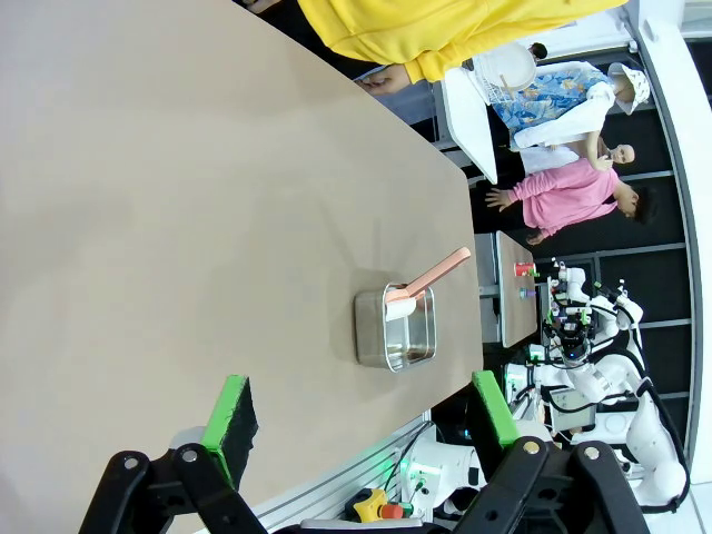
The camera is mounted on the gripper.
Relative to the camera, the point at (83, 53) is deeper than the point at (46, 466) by 4.7 centimetres.
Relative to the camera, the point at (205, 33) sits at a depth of 37.5 centimetres.
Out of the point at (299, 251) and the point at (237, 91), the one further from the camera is the point at (299, 251).
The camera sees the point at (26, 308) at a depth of 21.9 centimetres.
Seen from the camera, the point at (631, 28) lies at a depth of 346.6 centimetres.
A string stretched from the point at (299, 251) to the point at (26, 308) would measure 32.1 centimetres.
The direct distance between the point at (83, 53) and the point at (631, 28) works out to 562.0 centimetres.
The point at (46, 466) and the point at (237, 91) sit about 41.6 centimetres from each other.
